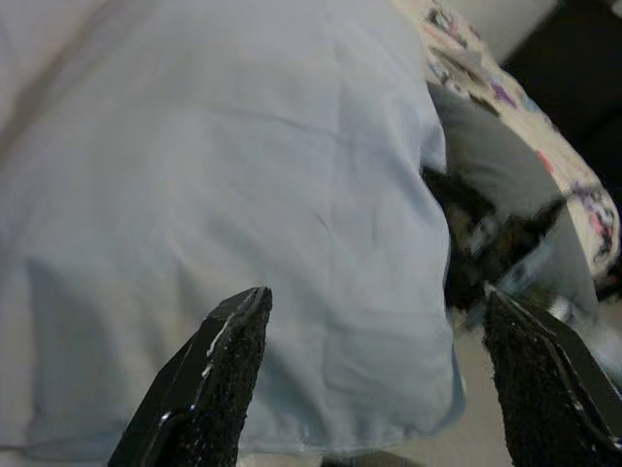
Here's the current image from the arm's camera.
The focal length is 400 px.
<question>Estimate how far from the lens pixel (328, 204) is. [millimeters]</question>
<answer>Roughly 215 millimeters.</answer>
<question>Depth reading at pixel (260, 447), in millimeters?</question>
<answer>Roughly 200 millimeters.</answer>
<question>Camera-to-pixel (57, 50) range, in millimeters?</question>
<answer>Roughly 376 millimeters.</answer>
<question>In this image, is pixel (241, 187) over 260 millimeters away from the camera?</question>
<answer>No.</answer>
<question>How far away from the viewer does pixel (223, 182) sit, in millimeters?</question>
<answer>Roughly 200 millimeters.</answer>
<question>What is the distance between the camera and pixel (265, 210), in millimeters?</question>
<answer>Roughly 198 millimeters.</answer>
